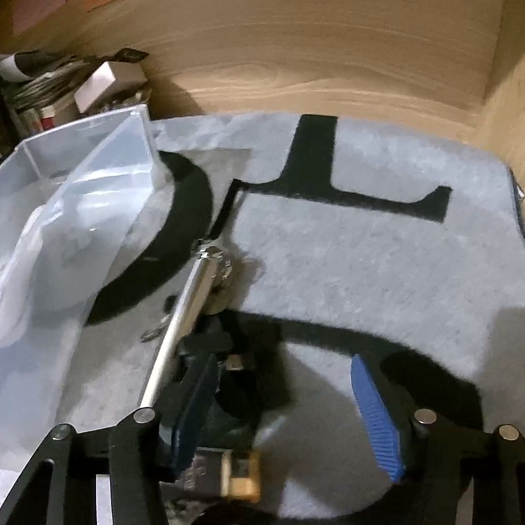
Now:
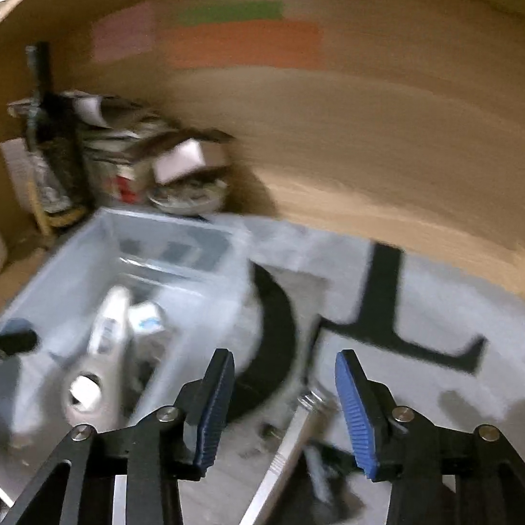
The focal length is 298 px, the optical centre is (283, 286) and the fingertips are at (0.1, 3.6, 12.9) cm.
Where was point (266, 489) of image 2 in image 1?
[158, 368]
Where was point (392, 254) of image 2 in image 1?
[326, 121]
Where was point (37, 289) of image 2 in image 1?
out of view
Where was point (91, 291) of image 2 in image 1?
[16, 219]
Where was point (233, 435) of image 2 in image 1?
[136, 315]
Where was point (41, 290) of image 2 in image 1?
out of view
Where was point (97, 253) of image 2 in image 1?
[17, 179]
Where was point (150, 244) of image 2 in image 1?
[66, 160]
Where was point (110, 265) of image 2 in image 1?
[33, 192]
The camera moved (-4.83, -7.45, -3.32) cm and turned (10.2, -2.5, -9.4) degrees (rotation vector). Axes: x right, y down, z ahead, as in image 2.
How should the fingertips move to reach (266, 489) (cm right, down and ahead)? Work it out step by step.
Match in image 1: (158, 368)
Lens distortion: significant, but it mostly cancels in the depth
Corrected for the turn = (158, 368) rotated by (-10.2, 2.5, 9.4) degrees = (149, 404)
Shift in x = 149 − 266 = -117 px
Pixels from centre = 149 − 283 = -134 px
Depth = (focal length × move right − pixels from centre × move ahead) ÷ shift = (298 × (-4.83) − (-134) × (-3.32)) ÷ (-117) = (-1439.34 − 444.88) ÷ (-117) = -1884.22 ÷ (-117) = 16.1 cm
Right of the camera ≈ -1.1 cm
Down from the camera ≈ 13.2 cm
Offset = (right, down, depth) − fingertips = (-1.1, 13.2, 16.1) − (0.1, 3.6, 12.9) = (-1.2, 9.6, 3.2) cm
Between the fingers? no
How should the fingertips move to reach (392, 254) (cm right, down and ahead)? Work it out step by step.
Match in image 1: (326, 121)
Lens distortion: too large to triangulate
Estimated depth ≈ 33.6 cm
Right of the camera ≈ 12.9 cm
Down from the camera ≈ -3.9 cm
Offset = (right, down, depth) − fingertips = (12.9, -3.9, 33.6) − (0.1, 3.6, 12.9) = (12.8, -7.5, 20.7) cm
Between the fingers? no
